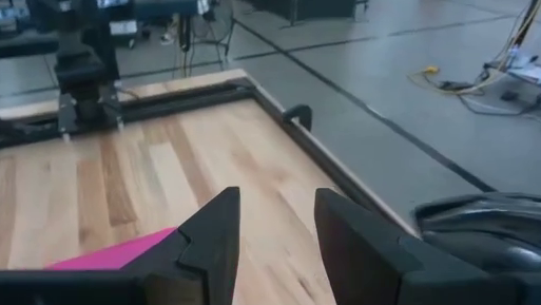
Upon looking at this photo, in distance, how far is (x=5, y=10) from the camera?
401mm

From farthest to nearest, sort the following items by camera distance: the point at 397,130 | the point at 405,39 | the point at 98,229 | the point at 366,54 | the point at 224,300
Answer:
the point at 405,39 → the point at 366,54 → the point at 397,130 → the point at 98,229 → the point at 224,300

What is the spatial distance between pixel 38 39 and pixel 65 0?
2.340 ft

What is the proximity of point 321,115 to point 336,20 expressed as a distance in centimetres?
256.0

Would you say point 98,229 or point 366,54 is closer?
point 98,229

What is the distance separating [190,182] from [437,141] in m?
2.186

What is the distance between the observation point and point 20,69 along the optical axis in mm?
3070

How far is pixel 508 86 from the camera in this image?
10.092ft

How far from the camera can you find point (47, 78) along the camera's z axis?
2.923m

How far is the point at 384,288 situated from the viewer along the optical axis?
0.221 ft

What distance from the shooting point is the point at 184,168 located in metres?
0.605

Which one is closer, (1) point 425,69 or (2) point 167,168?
(2) point 167,168

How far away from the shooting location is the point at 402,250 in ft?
0.222

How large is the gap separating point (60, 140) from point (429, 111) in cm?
265.9

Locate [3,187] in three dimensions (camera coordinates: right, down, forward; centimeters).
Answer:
(-44.9, 5.9, 54.1)

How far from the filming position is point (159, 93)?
2.723ft

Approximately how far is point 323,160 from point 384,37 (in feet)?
13.147

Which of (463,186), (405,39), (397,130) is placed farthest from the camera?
(405,39)

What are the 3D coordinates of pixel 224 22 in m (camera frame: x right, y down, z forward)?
(-0.515, -1.432, 3.695)

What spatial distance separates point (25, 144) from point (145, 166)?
26.4 cm

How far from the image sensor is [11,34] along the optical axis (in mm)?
423

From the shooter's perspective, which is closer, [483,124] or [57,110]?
[57,110]

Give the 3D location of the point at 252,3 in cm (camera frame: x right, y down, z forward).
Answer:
(-27.2, -221.5, 500.3)
